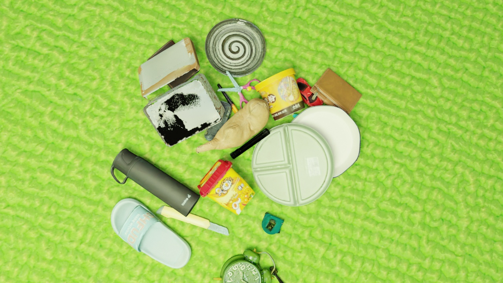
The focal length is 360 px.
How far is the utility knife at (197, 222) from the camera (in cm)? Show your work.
Edge pixels: (158, 209), (228, 231)
True span across the view: about 20.2 cm
Span in the image = sqrt((228 - 158)^2 + (231 - 209)^2) = 73 px
Depth = focal length * true span / span in the image = 360 * 20.2 / 73 = 99.6 cm
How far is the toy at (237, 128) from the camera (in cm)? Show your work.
Edge pixels: (198, 152), (260, 98)
True span across the view: about 21.9 cm
Span in the image = sqrt((260 - 198)^2 + (152 - 98)^2) = 82 px
Depth = focal length * true span / span in the image = 360 * 21.9 / 82 = 96.1 cm
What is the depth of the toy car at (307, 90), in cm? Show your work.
Edge pixels: (297, 78), (319, 105)
True span across the view: about 10.1 cm
Span in the image = sqrt((319 - 297)^2 + (105 - 78)^2) = 35 px
Depth = focal length * true span / span in the image = 360 * 10.1 / 35 = 103.9 cm
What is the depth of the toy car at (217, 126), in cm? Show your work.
Edge pixels: (227, 102), (209, 141)
True span across the view: about 12.0 cm
Span in the image = sqrt((227 - 209)^2 + (141 - 102)^2) = 43 px
Depth = focal length * true span / span in the image = 360 * 12.0 / 43 = 100.5 cm
